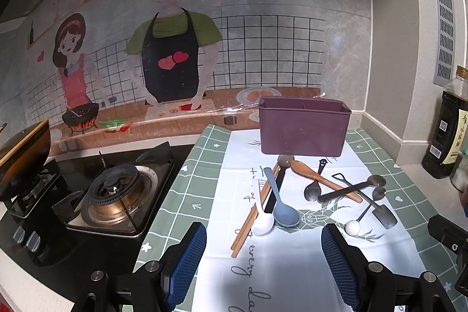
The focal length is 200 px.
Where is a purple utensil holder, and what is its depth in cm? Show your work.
Pixel: (304, 128)
Edge pixels: (259, 124), (347, 128)
Apparent size = √((347 - 259)² + (128 - 124)²) = 88 px
Actual size ≈ 18.1 cm
Depth = focal length × actual size / apparent size = 200 × 18.1 / 88 = 41.1 cm
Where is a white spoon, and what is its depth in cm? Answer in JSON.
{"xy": [262, 223], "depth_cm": 28.0}
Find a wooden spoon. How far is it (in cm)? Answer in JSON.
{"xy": [324, 180], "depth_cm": 34.5}
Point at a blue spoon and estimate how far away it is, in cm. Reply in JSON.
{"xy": [284, 212], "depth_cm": 29.4}
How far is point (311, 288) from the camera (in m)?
0.20
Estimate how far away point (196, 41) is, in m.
0.41
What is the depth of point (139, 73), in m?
0.44
